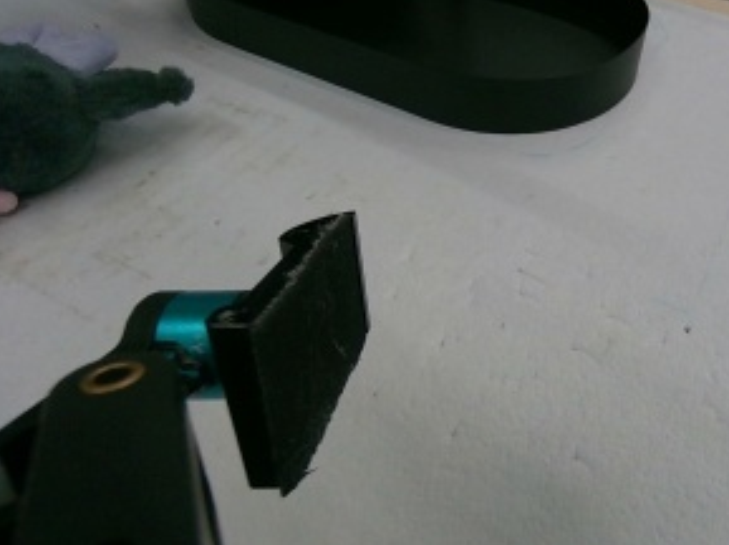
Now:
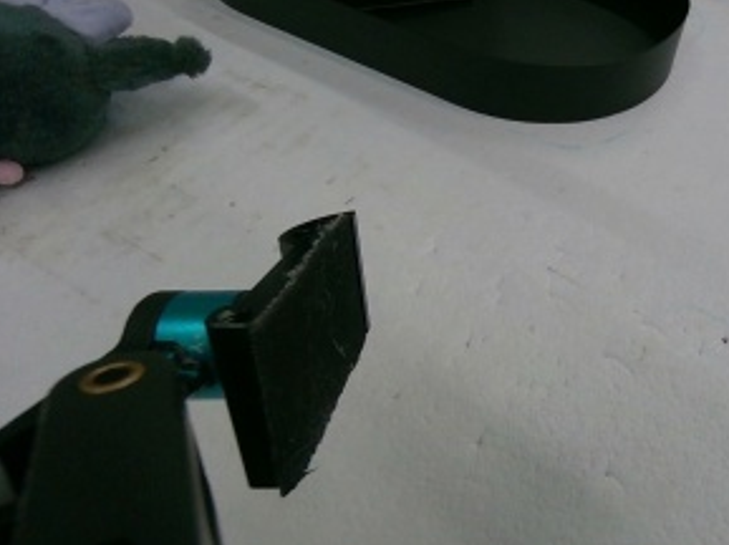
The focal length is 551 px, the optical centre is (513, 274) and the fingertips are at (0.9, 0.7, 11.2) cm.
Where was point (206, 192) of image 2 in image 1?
[192, 212]
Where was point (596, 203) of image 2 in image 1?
[564, 206]
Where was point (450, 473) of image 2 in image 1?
[426, 462]
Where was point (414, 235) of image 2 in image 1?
[391, 244]
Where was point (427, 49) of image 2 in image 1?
[399, 68]
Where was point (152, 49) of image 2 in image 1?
[137, 79]
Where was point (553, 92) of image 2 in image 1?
[521, 103]
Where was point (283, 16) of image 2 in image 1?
[263, 43]
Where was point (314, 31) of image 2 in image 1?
[292, 57]
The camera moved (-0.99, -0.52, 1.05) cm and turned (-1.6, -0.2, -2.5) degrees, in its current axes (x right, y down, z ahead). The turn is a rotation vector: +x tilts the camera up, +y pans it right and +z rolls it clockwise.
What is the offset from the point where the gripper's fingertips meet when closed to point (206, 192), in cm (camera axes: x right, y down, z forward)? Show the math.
Same point in image 1: (192, 212)
Lens distortion: small
With the camera's turn undone = (192, 212) rotated by (1.6, 0.2, 2.5) degrees = (197, 183)
Shift in x = 197 - 206 = -9 px, too small to triangulate
Estimated depth: about 21.4 cm
Right of the camera = (x - centre x) * depth / focal length = (206 - 513) * 21.4 / 551 = -11.9 cm
Down from the camera = (y - centre y) * depth / focal length = (192 - 274) * 21.4 / 551 = -3.2 cm
Offset = (right, down, depth) - fingertips = (-11.9, -3.2, 21.4) - (0.9, 0.7, 11.2) = (-12.8, -3.9, 10.2) cm
Would the fingertips close on that exact spot? no
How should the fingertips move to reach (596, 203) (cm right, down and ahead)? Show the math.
Same point in image 1: (564, 206)
Lens distortion: small
With the camera's turn undone = (564, 206) rotated by (1.6, 0.2, 2.5) degrees = (569, 193)
Shift in x = 569 - 596 = -27 px
Pixels from centre = 569 - 513 = 56 px
Depth = (focal length * move right - pixels from centre * move ahead) / shift = (551 * (-0.99) - 56 * 1.05) / (-27) = (-545.49 - 58.8) / (-27) = -604.29 / (-27) = 22.4 cm
Right of the camera = (x - centre x) * depth / focal length = (596 - 513) * 22.4 / 551 = 3.4 cm
Down from the camera = (y - centre y) * depth / focal length = (203 - 274) * 22.4 / 551 = -2.9 cm
Offset = (right, down, depth) - fingertips = (3.4, -2.9, 22.4) - (0.9, 0.7, 11.2) = (2.5, -3.6, 11.2) cm
Would the fingertips close on that exact spot? no
